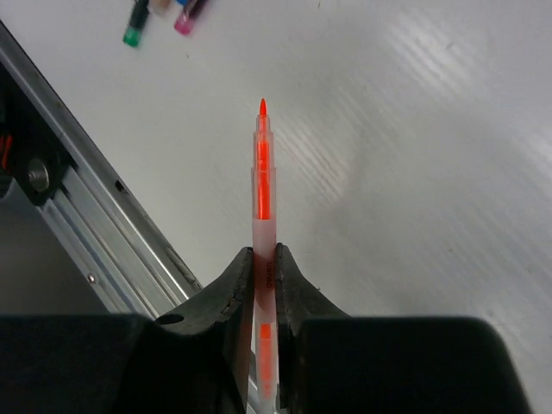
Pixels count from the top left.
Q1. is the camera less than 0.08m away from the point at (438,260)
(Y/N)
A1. N.

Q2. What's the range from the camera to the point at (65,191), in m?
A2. 0.293m.

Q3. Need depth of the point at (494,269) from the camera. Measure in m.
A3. 0.159m.

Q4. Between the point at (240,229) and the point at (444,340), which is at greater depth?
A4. The point at (240,229).

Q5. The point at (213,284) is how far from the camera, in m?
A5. 0.099m.

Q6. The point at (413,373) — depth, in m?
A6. 0.031m.

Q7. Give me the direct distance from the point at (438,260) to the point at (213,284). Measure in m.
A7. 0.122m.

